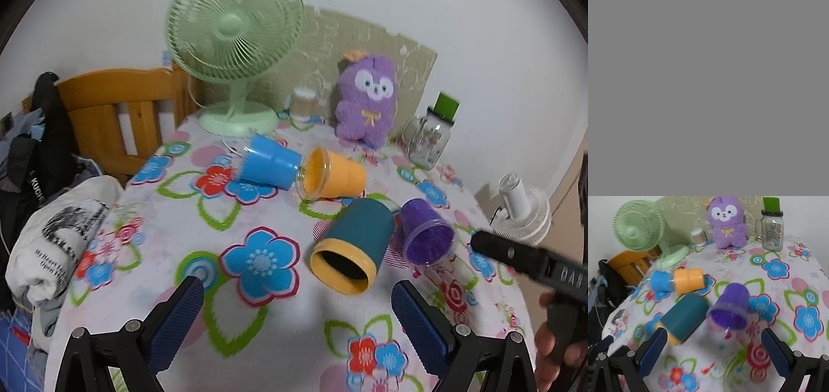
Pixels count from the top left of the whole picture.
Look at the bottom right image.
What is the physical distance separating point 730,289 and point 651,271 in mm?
428

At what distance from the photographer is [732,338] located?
206 mm

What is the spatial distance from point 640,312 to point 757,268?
1.295 ft

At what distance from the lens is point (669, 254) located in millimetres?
481

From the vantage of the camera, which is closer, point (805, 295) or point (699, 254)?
point (805, 295)

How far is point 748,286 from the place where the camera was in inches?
10.76

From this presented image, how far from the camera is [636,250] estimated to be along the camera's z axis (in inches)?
14.56

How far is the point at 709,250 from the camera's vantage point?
0.447 m

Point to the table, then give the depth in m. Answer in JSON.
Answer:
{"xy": [780, 299], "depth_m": 0.222}

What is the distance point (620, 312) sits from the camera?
52.2 cm

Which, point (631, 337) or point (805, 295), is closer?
point (805, 295)

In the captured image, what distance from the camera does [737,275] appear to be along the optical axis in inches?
12.14

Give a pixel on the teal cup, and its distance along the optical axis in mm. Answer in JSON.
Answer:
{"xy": [684, 317], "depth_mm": 211}

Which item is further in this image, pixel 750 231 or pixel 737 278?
pixel 750 231

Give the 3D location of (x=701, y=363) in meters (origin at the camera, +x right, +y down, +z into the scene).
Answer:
(-0.016, 0.131, 0.192)

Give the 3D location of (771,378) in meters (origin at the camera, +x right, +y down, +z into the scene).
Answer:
(0.105, 0.142, 0.134)

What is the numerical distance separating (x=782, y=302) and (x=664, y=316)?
25.4 cm

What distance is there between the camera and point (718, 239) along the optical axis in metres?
0.393
